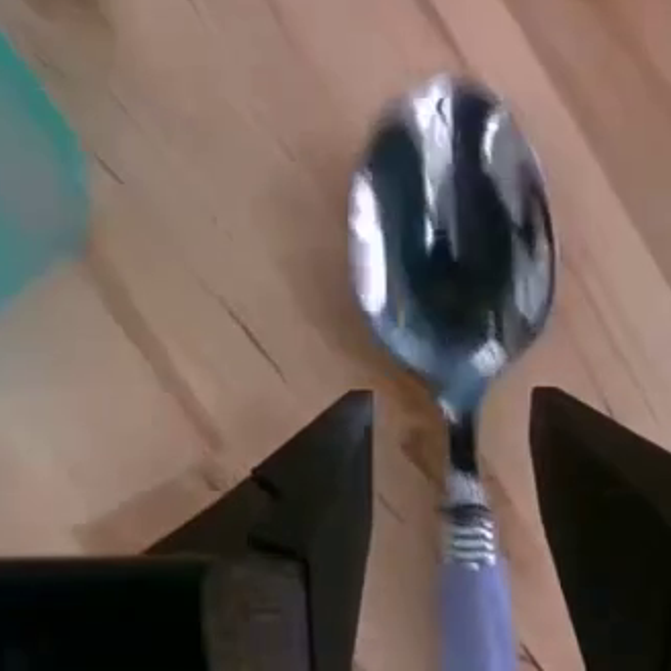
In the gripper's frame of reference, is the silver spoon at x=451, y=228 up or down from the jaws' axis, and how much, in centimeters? Shift 3 cm up.
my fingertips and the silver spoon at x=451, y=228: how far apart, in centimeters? I estimate 3 cm.
